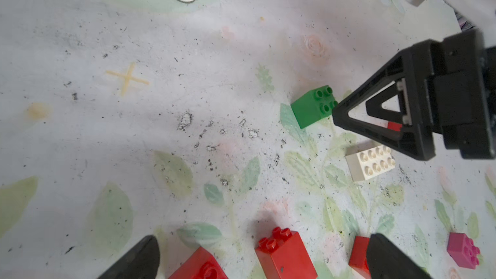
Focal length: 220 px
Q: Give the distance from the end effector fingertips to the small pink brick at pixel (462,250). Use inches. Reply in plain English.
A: It measures 14.5 in.
